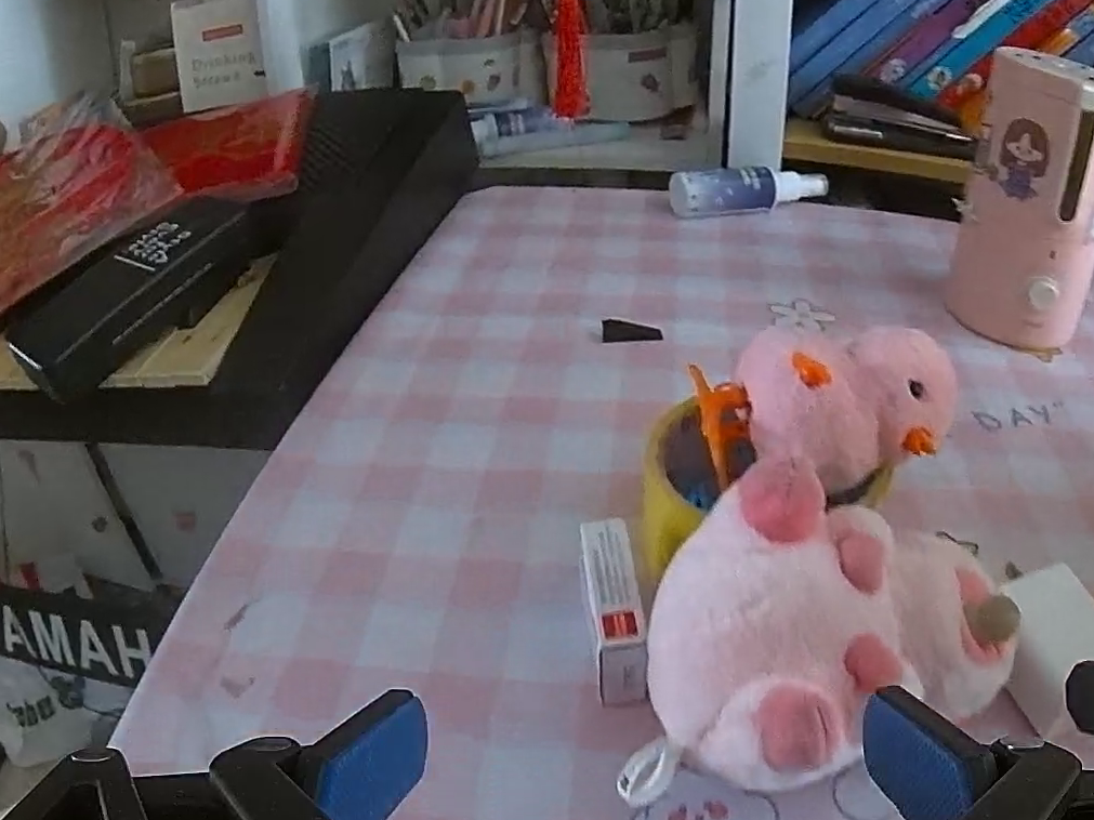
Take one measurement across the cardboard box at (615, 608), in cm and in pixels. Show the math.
Actual size ≈ 6.1 cm
Edges: (603, 520), (629, 703)
Apparent size = √((629 - 603)² + (703 - 520)²) = 185 px
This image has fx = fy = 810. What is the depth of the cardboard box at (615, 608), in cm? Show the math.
Distance = focal length × actual size / apparent size = 810 × 6.1 / 185 = 26.7 cm
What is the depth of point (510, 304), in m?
0.439
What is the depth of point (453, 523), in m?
0.311
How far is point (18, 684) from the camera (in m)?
0.887
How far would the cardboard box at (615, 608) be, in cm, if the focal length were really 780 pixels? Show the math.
Distance = focal length × actual size / apparent size = 780 × 6.1 / 185 = 25.7 cm
